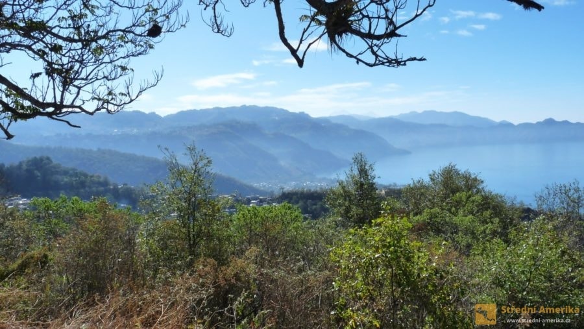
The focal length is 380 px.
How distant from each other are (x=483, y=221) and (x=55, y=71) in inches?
726

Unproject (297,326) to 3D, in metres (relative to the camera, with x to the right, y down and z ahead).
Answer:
(0.07, 2.14, 5.04)

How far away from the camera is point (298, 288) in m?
5.48

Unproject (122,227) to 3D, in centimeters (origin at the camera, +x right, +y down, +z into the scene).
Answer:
(-302, 113, 681)

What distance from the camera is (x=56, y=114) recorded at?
607 cm

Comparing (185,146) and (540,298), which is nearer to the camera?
(540,298)

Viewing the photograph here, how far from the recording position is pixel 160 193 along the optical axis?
8312 mm

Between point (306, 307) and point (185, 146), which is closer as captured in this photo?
point (306, 307)

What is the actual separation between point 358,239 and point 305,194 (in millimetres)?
47215

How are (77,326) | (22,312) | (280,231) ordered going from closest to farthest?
(77,326)
(22,312)
(280,231)

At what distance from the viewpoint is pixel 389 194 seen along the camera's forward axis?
31.3 m

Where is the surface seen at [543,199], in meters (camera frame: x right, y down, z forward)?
(17.79, 2.48, 26.95)

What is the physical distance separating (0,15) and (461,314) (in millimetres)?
7470

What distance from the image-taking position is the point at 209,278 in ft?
18.5

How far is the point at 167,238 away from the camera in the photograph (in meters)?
7.81

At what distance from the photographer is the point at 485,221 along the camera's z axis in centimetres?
1869

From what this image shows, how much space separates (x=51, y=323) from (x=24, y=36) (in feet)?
15.3

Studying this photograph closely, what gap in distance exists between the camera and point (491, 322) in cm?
495

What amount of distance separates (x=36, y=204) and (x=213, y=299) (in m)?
11.5

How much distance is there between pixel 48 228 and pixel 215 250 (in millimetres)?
8305

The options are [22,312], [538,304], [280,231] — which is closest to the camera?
[22,312]

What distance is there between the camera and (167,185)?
331 inches

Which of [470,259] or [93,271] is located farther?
[470,259]
